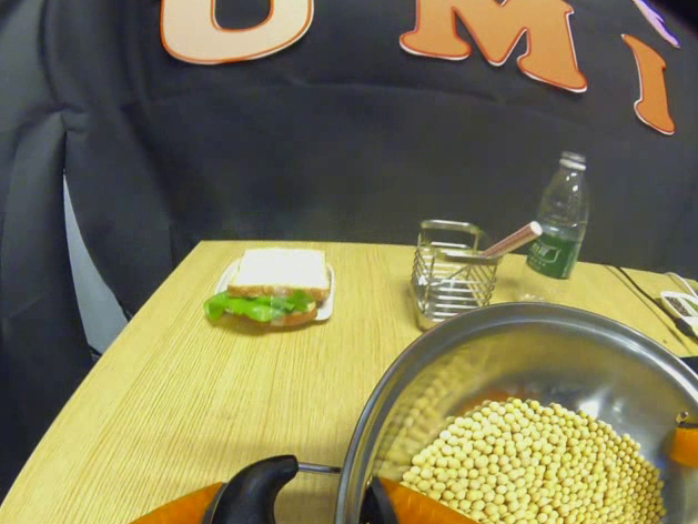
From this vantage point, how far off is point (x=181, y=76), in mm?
around 515 millimetres

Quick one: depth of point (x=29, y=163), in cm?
around 42.3 centimetres

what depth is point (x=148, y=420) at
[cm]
around 21.5 centimetres

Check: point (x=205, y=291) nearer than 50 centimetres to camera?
yep

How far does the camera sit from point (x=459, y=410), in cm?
around 19.4 centimetres

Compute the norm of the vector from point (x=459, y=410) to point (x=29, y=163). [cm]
around 74.4 centimetres

